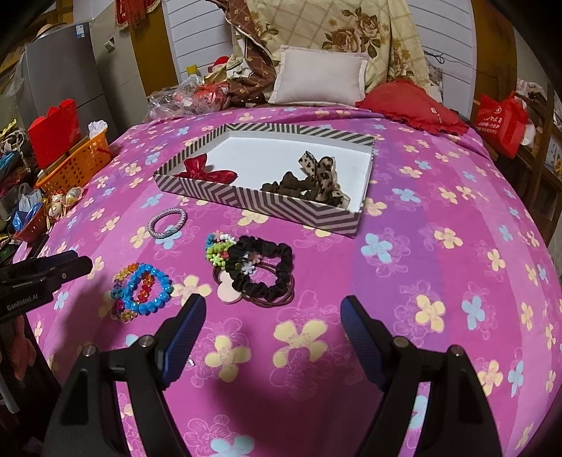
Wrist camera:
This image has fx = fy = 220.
Question: Planning a pinch grasp on the black scrunchie: how wide is it? A rough figure will do. Tell me briefly.
Answer: The black scrunchie is approximately 59 millimeters in width.

Question: what's the real distance the red bow at pixel (x=194, y=164) to the black scrunchie at pixel (x=268, y=249)
A rough figure will do. Answer in a sentence.
Answer: The distance of the red bow at pixel (x=194, y=164) from the black scrunchie at pixel (x=268, y=249) is about 226 millimeters.

Question: Which is the more faraway one, the red bow or the striped box? Answer in a sentence.
Answer: Between the striped box and the red bow, the one that lies farther from the camera is the red bow.

